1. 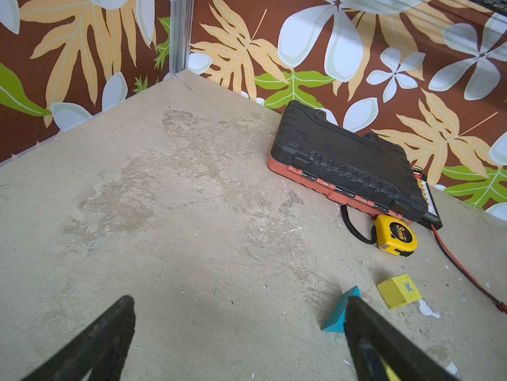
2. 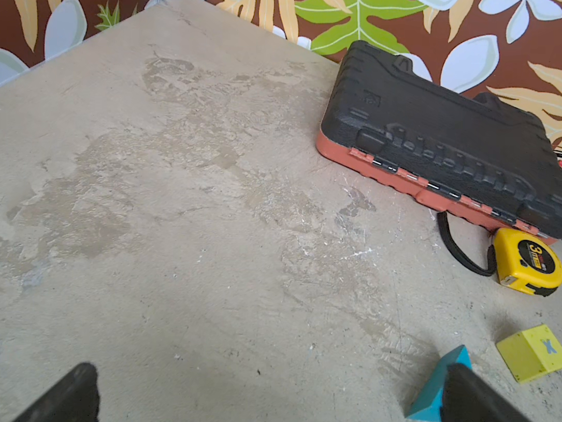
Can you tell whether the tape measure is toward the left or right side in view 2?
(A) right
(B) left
A
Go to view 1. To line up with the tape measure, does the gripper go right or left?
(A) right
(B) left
A
